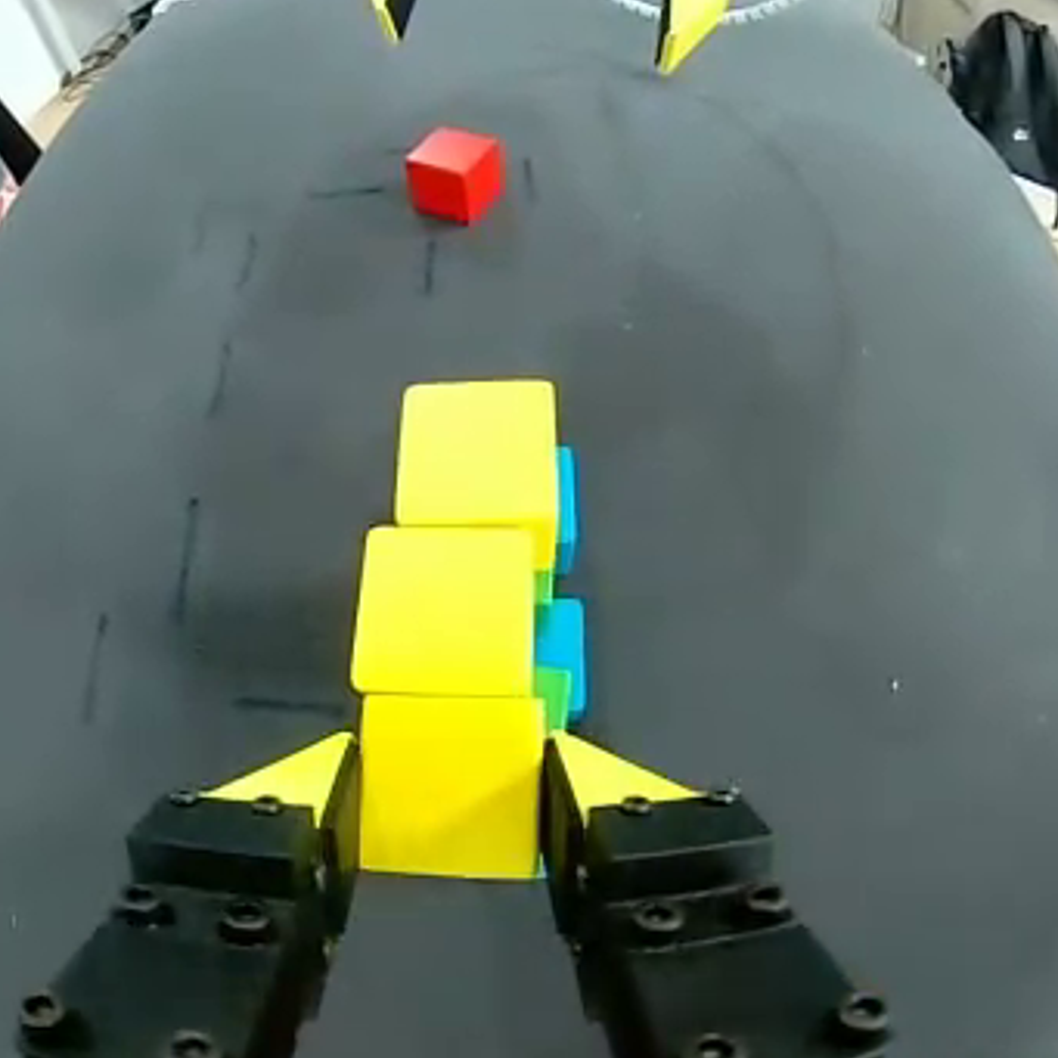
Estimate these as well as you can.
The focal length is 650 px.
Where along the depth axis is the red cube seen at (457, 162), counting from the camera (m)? 0.251 m.
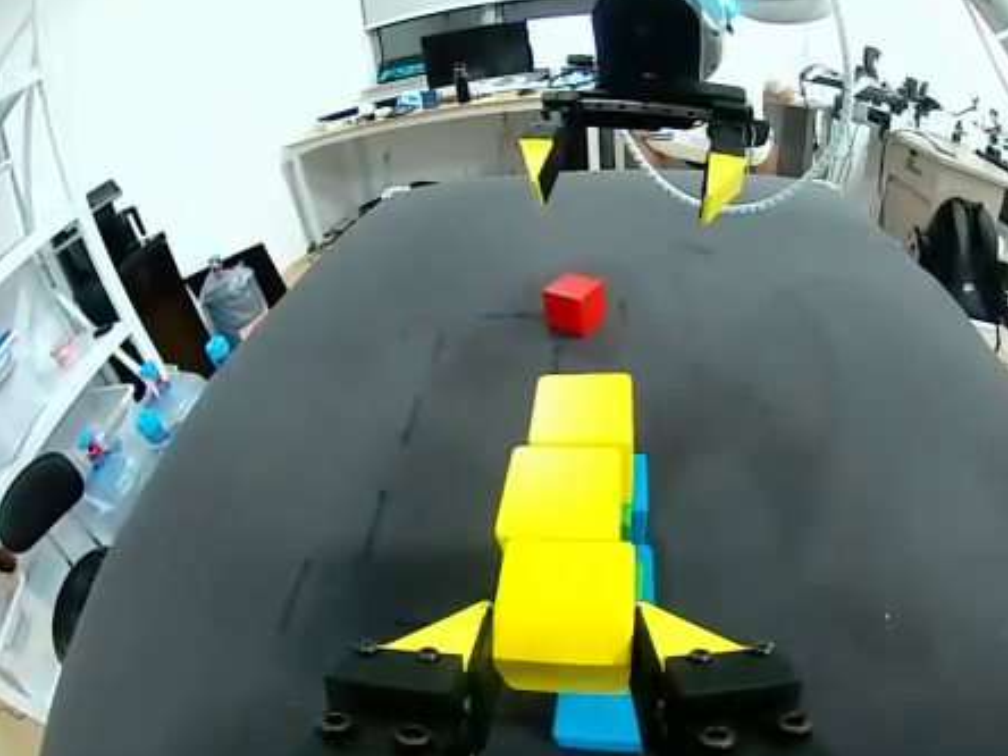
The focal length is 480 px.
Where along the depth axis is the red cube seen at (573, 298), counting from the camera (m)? 0.305 m.
